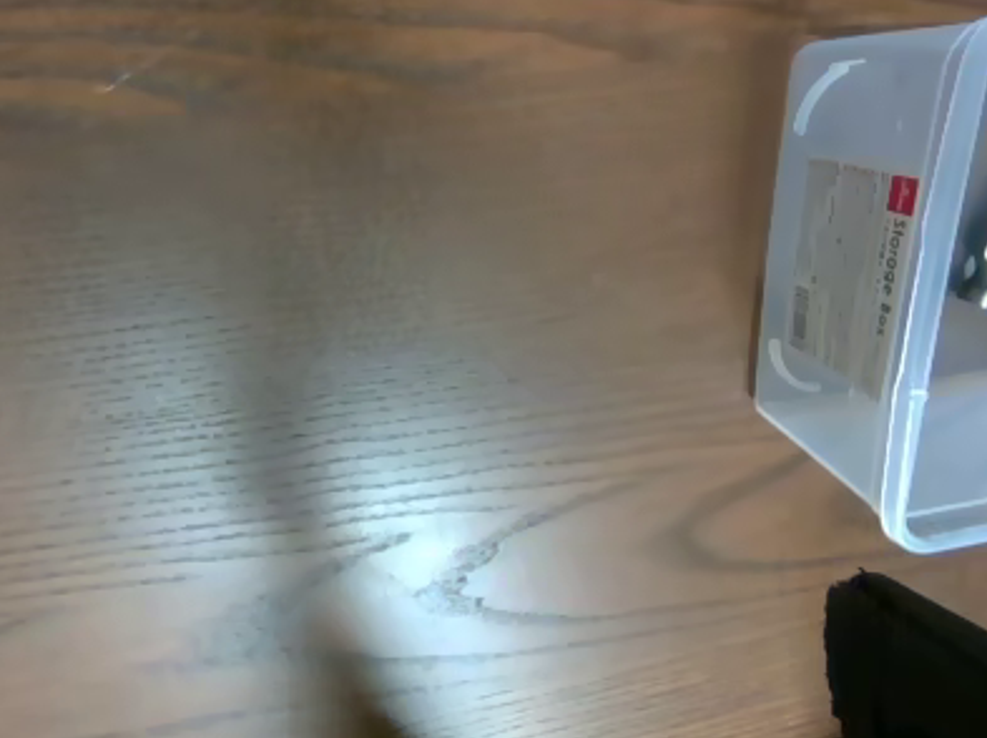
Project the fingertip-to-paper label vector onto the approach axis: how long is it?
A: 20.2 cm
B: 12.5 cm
A
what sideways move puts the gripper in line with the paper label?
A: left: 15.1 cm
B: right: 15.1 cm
B
